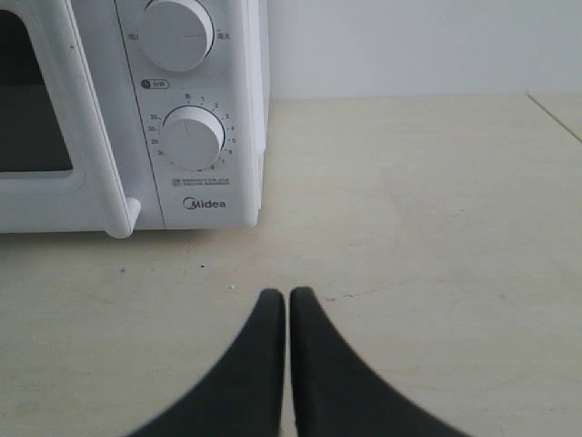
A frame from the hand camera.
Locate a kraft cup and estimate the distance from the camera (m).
not in frame
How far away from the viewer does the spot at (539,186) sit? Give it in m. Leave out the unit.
0.477
